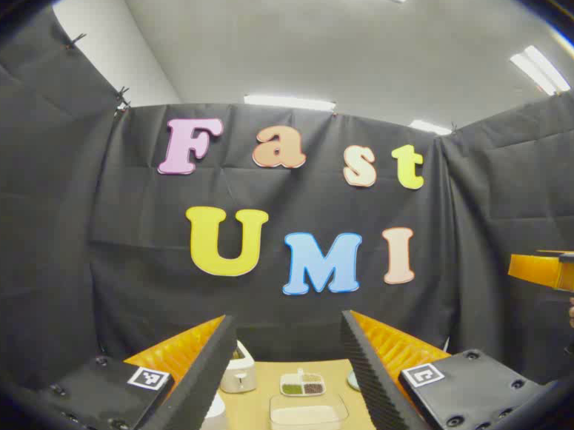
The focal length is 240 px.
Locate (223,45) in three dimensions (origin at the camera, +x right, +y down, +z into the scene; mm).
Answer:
(-641, -1943, 1734)

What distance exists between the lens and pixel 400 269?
964 millimetres

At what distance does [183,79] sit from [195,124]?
193.5cm

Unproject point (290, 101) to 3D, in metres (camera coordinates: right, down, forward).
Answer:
(0.041, -1.375, 2.265)

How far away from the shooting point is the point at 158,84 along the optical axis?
2.00 metres

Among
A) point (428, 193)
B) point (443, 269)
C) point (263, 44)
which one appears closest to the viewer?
point (443, 269)

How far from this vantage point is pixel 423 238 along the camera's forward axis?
3.166 feet

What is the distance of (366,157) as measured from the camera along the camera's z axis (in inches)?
41.83

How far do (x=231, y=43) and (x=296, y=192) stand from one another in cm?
202.3

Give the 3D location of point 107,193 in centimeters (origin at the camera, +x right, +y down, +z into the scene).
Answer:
(-93.8, -12.4, 96.8)

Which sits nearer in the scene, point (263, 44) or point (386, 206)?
point (386, 206)

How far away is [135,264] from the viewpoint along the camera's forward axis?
94.2cm

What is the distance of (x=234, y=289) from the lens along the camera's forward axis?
3.312 feet

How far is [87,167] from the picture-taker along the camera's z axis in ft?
2.83

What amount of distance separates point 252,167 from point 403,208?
0.76 metres

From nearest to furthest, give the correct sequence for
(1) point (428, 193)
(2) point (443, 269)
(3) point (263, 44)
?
1. (2) point (443, 269)
2. (1) point (428, 193)
3. (3) point (263, 44)

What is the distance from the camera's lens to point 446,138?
3.036ft

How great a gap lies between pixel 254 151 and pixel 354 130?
1.686 ft

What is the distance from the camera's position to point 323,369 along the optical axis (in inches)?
33.30

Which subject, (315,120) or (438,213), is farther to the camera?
(315,120)

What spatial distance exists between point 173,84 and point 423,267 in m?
3.34

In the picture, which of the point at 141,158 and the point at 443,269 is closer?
the point at 443,269

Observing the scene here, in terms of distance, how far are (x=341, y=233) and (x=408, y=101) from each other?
7.981ft
